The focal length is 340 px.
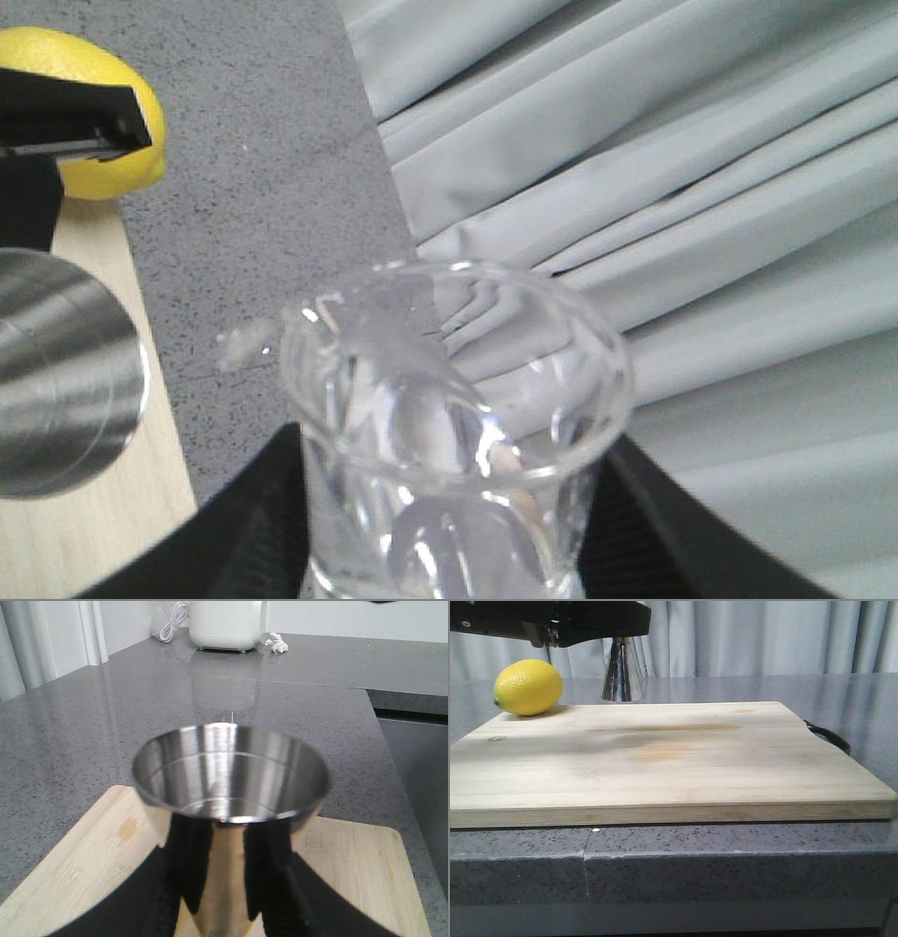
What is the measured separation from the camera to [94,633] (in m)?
0.80

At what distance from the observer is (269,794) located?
106mm

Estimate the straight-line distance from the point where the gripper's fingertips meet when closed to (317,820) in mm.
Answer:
216

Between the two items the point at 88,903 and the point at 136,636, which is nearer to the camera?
the point at 88,903

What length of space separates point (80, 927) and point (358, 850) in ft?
0.85

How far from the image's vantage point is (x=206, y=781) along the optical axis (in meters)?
0.10

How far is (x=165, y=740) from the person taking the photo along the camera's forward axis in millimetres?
93

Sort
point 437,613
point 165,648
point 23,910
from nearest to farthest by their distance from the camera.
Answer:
point 23,910 < point 165,648 < point 437,613

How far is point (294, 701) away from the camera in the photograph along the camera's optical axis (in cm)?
64.1

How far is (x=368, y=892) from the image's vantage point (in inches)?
9.66

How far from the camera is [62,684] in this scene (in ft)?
2.27

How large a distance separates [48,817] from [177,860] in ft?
1.01

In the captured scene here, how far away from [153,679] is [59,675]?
0.20m

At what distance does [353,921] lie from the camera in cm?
6.7

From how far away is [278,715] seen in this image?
0.58 metres

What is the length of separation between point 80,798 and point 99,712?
0.24 m

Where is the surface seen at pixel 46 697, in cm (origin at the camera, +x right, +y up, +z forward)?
(-32.0, 10.4, 62.7)

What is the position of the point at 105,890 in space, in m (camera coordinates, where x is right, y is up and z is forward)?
(-0.083, -0.094, 0.244)

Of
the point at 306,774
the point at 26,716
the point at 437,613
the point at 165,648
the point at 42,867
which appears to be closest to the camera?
the point at 306,774

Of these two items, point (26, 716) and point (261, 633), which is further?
point (261, 633)

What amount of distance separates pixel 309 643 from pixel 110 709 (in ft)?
2.43

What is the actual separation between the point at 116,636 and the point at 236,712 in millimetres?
521

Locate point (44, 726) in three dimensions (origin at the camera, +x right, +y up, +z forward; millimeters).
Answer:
(-269, 43, 521)

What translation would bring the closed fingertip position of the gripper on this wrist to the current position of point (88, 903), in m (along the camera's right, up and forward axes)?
(-0.091, -0.066, 0.118)

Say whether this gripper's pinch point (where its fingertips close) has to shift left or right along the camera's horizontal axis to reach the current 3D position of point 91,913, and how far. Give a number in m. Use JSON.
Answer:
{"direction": "left", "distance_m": 0.025}

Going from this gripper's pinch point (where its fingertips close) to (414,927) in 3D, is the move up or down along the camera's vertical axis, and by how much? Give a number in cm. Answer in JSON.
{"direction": "down", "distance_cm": 7.7}

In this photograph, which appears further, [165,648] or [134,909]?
[165,648]
